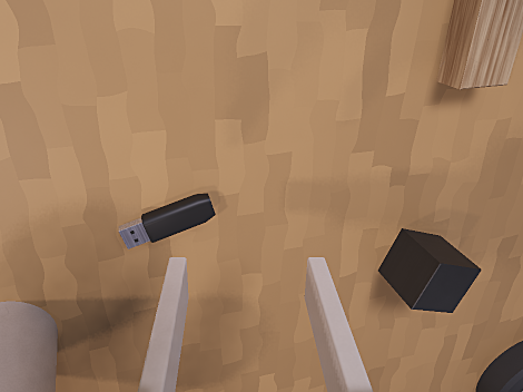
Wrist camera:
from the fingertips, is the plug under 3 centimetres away nope
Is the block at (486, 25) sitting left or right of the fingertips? right
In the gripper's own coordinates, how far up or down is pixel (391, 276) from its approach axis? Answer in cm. down by 7.1 centimetres
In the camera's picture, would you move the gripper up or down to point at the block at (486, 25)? up
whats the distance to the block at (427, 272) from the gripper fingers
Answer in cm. 13.8 centimetres
